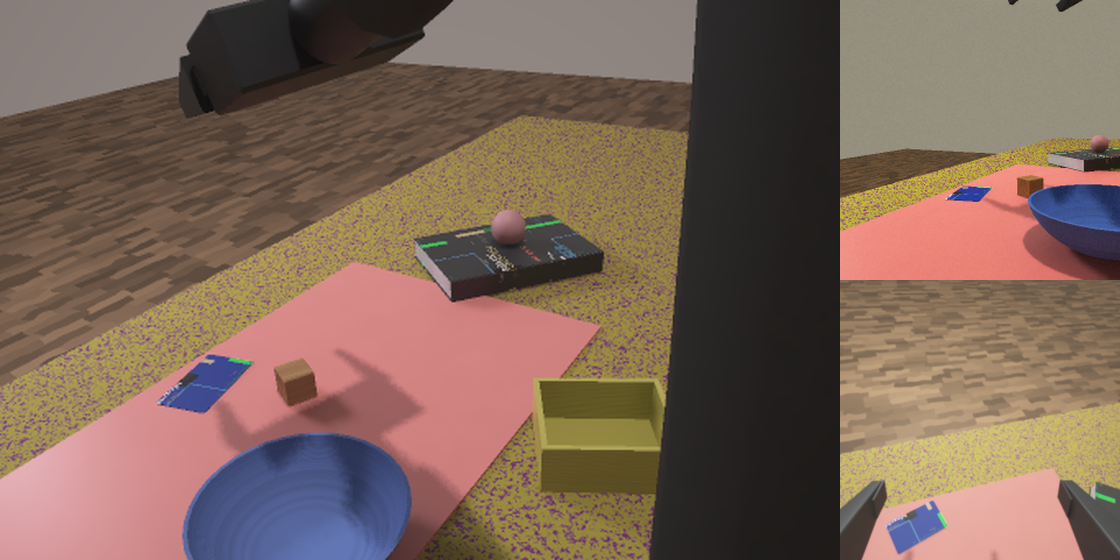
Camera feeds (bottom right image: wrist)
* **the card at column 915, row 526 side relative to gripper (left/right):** Left
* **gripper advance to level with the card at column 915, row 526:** 190 mm
